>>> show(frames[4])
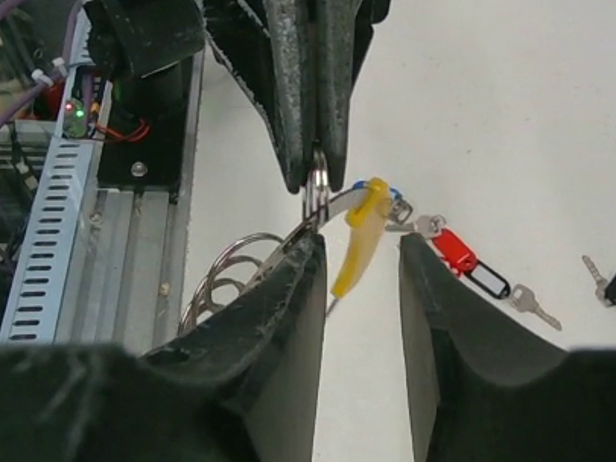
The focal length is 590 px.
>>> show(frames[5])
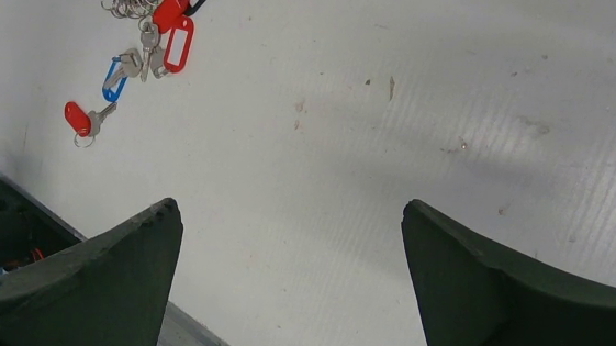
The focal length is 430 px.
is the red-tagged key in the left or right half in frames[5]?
left
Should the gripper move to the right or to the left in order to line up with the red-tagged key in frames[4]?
right
